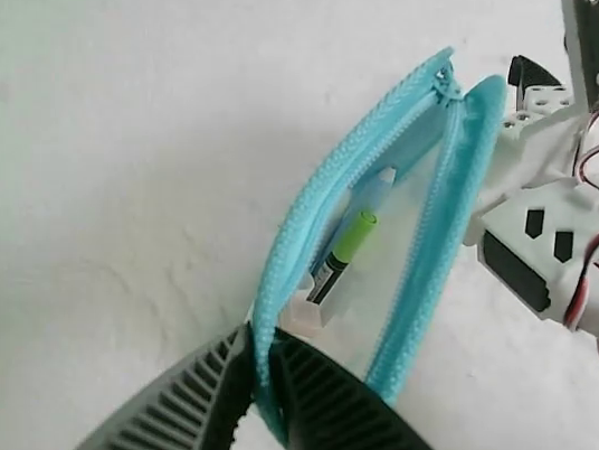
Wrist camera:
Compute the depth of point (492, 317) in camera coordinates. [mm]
Approximately 315 mm.
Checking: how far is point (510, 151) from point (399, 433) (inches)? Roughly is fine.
Approximately 6 in.
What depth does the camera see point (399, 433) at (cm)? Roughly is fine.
Approximately 9 cm.
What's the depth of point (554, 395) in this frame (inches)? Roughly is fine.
Approximately 12 in.
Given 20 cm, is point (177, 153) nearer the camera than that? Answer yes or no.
No.
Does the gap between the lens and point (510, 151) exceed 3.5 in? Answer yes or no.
Yes.
